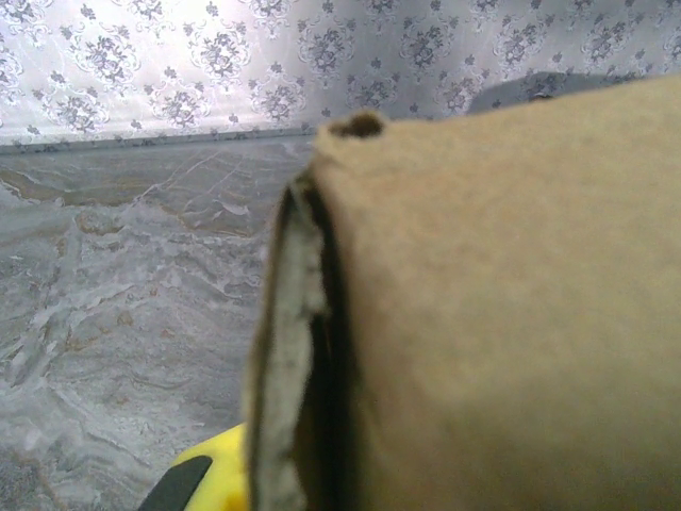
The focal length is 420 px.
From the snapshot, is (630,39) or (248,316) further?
(630,39)

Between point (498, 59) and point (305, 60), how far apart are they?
9.24 inches

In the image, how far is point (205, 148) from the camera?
507 millimetres

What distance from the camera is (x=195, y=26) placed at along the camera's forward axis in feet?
1.38

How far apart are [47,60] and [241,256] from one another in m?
0.29

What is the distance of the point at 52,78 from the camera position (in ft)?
1.45

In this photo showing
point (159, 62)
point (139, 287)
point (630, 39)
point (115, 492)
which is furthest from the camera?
point (630, 39)

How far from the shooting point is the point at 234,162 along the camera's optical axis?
19.52 inches

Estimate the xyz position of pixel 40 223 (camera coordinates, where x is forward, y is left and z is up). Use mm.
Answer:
(431, 318, 35)

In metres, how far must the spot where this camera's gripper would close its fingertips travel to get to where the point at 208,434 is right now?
0.28

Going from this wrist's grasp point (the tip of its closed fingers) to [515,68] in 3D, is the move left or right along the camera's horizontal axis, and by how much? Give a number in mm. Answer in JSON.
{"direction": "right", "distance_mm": 212}

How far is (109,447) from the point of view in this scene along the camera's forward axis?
31.5 cm

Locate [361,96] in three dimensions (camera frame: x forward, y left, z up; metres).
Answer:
(0.518, -0.019, 0.199)

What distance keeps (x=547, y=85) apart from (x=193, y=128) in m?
0.46

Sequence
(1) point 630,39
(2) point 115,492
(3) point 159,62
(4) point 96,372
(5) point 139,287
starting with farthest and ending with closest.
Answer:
(1) point 630,39
(3) point 159,62
(5) point 139,287
(4) point 96,372
(2) point 115,492

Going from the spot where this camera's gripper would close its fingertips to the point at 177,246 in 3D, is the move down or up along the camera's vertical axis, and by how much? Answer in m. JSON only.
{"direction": "up", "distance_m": 0.045}

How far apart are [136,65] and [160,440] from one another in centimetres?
37.7

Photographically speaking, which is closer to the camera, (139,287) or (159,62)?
(139,287)

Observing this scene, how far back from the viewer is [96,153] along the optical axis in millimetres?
492

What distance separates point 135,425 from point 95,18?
1.247 ft

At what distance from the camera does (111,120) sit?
1.614 feet

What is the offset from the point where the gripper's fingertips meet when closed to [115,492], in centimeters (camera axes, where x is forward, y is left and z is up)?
(20.6, 16.8, -13.6)

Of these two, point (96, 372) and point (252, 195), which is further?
point (252, 195)

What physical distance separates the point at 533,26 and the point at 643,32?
150mm

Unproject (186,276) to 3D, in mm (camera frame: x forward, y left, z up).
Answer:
(404, 154, -19)

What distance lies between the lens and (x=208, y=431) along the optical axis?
326 mm

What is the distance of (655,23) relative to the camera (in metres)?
0.50
